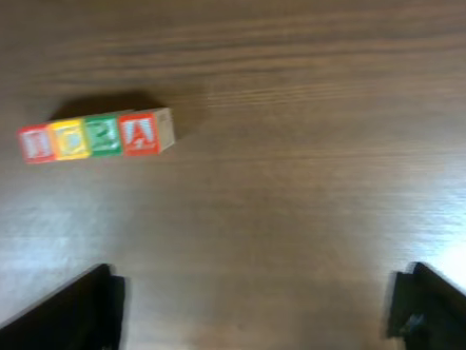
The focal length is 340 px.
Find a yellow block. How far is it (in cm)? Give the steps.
Pixel: (71, 149)
Opposite edges: (65, 121), (73, 158)
Size in pixels = √((73 − 65)² + (158 − 121)²) = 38 px
Actual size ≈ 2.9 cm
Distance = focal length × actual size ÷ size in pixels = 340 × 2.9 ÷ 38 = 25.9 cm
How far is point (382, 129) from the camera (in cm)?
24.3
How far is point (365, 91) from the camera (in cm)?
23.8
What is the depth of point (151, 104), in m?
0.271
